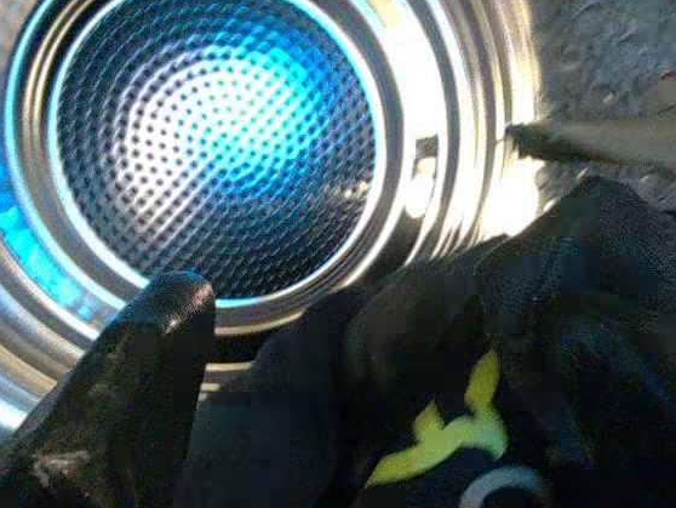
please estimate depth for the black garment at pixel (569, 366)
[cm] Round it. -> 8 cm, roughly.
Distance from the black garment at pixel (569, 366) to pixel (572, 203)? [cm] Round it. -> 4 cm or so.
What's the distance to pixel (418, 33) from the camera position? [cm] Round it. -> Its depth is about 47 cm.
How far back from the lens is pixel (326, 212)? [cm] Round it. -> Maybe 53 cm.
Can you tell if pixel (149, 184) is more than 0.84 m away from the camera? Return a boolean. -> False
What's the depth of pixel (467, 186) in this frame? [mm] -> Looks like 498 mm.
